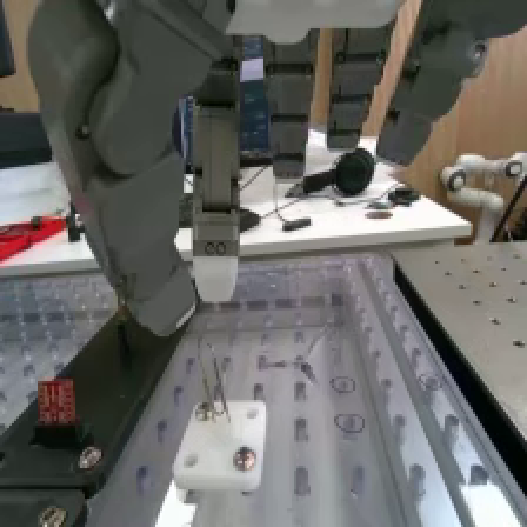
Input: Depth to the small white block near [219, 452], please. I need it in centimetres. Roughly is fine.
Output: about 15 centimetres
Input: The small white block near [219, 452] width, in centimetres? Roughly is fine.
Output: about 4 centimetres
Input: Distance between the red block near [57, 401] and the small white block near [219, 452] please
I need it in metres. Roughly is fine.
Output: about 0.09 metres
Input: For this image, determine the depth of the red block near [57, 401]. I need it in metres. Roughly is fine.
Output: about 0.17 metres
